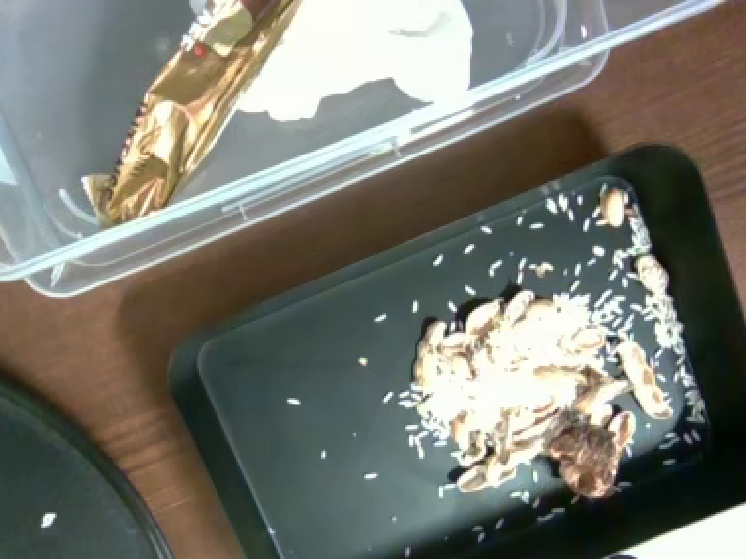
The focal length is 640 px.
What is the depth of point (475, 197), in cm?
33.5
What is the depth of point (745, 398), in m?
0.323
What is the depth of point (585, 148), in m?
0.332
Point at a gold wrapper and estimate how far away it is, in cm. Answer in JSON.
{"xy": [229, 42], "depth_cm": 26.8}
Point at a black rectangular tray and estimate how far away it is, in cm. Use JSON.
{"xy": [347, 514], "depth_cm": 35.4}
